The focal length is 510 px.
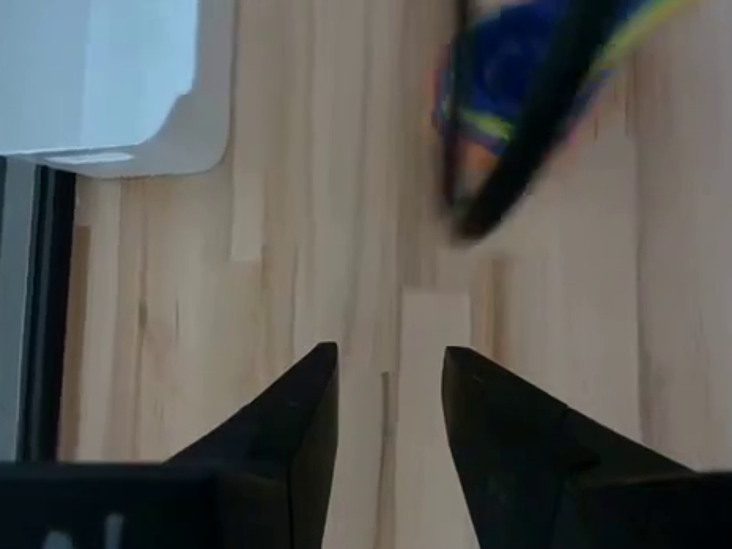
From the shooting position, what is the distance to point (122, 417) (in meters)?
0.353

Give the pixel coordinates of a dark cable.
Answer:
[537,121]

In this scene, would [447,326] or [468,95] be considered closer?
[468,95]

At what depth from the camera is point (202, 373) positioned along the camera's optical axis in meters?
0.344

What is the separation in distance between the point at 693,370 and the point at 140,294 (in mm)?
352

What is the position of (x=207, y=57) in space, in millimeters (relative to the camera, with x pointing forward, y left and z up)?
(322, 101, 138)

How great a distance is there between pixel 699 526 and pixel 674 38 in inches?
13.40

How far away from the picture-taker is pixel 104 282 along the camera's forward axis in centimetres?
36.6

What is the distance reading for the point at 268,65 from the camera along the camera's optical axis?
354 mm

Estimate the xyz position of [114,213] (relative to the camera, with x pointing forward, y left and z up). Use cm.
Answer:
(37.0, 18.6, 4.5)

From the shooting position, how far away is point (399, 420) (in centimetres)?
31.3

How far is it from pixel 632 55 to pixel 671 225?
10.4 centimetres

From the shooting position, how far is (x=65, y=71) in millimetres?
366

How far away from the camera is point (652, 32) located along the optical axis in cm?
30.3

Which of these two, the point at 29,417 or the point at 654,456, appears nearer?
the point at 654,456

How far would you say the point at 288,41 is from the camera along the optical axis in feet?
1.157

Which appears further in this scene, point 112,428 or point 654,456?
point 112,428

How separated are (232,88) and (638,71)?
261 millimetres
